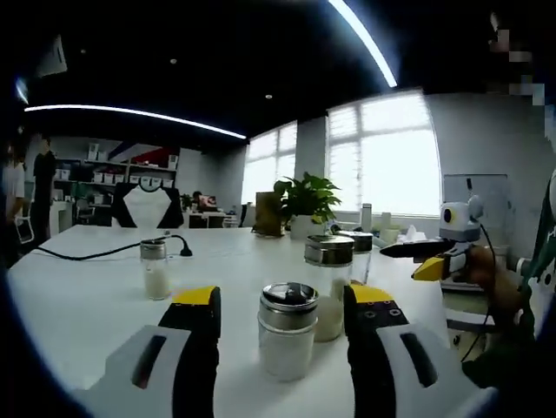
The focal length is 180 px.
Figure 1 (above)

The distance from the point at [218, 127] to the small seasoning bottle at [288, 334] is 4.1 m.
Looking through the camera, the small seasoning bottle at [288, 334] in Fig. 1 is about 0.1 m away.
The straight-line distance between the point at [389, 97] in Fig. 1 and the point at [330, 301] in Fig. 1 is 2.9 m.
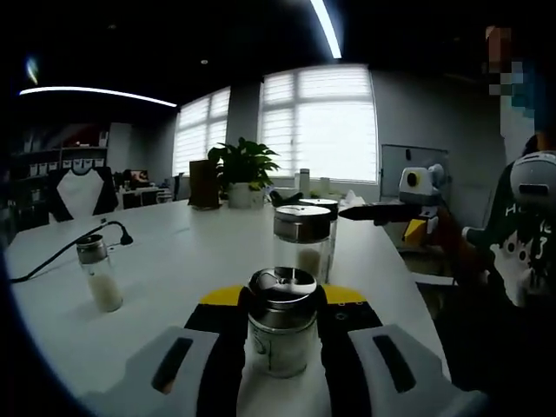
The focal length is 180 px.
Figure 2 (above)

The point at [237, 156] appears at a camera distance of 0.9 m.
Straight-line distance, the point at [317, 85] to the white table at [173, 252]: 2.7 m.
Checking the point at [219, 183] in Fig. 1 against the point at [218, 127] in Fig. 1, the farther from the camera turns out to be the point at [219, 183] in Fig. 1.
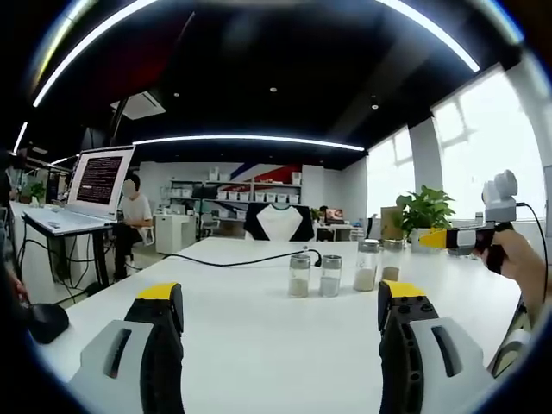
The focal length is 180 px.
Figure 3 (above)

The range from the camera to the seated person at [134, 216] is 1.6 m.
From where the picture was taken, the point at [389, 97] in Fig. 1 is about 2.0 m away.
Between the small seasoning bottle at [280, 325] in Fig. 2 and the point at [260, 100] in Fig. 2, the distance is 3.0 m.
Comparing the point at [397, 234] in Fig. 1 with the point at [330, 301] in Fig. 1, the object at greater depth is the point at [397, 234] in Fig. 1.
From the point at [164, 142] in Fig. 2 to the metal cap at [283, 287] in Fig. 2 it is 4.8 m.
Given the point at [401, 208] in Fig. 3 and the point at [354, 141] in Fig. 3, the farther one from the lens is the point at [354, 141] in Fig. 3.
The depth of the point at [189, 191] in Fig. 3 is 4.9 m.
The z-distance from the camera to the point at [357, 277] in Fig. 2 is 0.3 m.
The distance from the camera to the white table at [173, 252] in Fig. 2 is 0.3 m.
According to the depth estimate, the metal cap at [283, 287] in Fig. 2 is 0.1 m from the camera.
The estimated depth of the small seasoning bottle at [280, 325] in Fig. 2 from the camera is 0.1 m.
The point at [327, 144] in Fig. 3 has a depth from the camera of 3.9 m.
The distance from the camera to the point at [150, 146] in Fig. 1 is 3.7 m.
